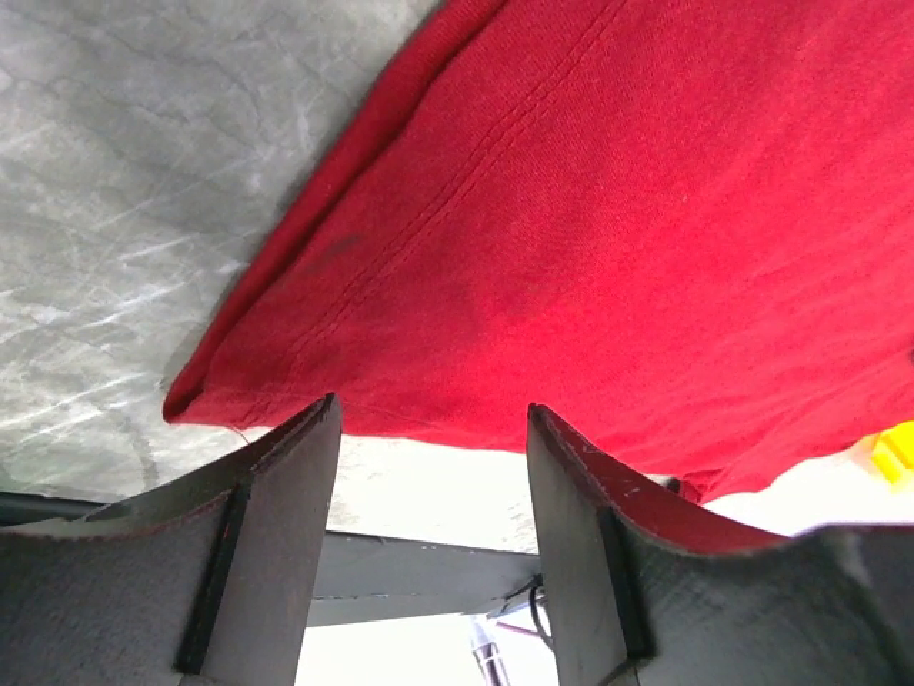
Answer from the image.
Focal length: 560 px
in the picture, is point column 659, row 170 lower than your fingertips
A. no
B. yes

A

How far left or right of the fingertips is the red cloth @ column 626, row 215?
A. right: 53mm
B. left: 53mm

A

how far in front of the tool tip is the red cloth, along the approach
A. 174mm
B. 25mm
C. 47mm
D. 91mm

C

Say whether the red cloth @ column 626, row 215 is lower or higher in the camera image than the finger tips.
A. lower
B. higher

B

